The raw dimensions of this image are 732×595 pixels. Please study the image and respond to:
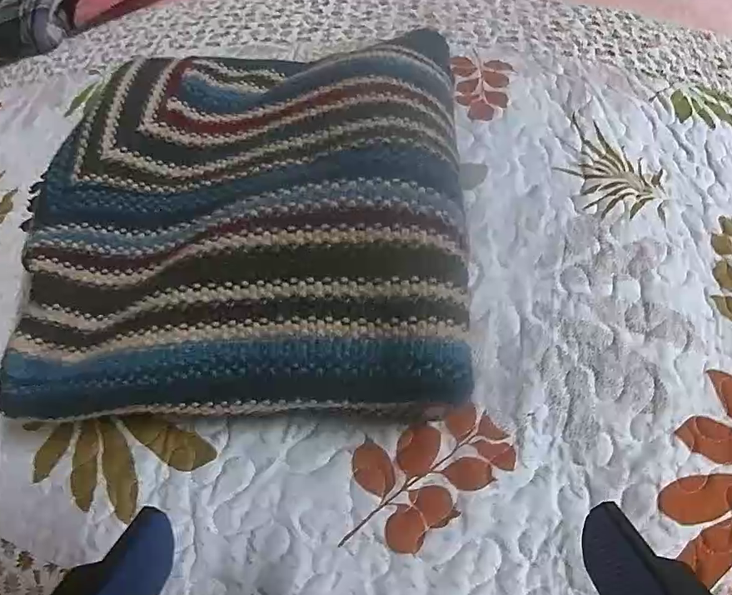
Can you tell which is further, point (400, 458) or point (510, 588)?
point (400, 458)

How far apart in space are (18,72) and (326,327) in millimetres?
663

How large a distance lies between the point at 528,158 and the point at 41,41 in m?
0.67

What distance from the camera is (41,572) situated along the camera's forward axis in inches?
8.29

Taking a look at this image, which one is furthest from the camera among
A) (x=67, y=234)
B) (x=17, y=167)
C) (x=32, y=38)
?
(x=32, y=38)

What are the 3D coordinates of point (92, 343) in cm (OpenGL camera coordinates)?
(-13.7, -2.0, -23.0)

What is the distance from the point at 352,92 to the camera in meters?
0.28

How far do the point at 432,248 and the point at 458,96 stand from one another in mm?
226

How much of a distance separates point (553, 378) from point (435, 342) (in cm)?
8.4

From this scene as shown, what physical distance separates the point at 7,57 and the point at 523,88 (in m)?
0.72

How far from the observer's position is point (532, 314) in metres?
0.28

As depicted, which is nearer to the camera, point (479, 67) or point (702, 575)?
point (702, 575)

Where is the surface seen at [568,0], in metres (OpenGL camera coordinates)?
(0.238, 0.369, -0.512)

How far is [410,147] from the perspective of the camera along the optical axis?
24.6 centimetres

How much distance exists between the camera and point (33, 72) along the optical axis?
53.4 centimetres

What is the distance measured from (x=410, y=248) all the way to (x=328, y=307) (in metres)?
0.04

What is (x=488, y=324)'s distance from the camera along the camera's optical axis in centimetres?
27.6

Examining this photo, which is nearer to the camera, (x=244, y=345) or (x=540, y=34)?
(x=244, y=345)

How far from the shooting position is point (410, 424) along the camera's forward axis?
24.7 cm

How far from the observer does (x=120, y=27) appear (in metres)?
0.56

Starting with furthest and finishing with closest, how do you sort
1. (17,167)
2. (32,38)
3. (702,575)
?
(32,38) > (17,167) > (702,575)

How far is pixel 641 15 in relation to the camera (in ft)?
1.62

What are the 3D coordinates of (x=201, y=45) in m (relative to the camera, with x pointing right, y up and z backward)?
(-0.176, 0.277, -0.488)
